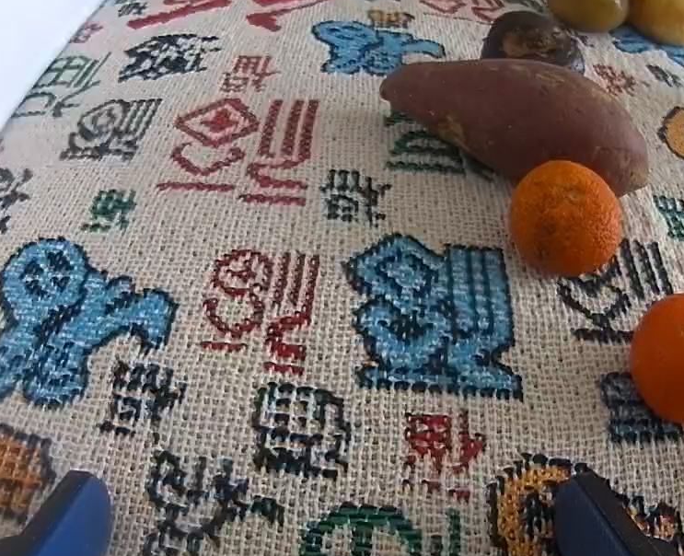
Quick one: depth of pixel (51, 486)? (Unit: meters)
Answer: 0.108 meters
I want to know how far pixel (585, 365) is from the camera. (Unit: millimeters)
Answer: 131 millimeters
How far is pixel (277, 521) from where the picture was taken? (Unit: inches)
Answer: 4.2 inches
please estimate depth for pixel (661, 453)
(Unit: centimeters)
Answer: 11.4 centimeters
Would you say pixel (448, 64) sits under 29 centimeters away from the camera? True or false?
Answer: true
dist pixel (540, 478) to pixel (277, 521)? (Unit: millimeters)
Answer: 57 millimeters
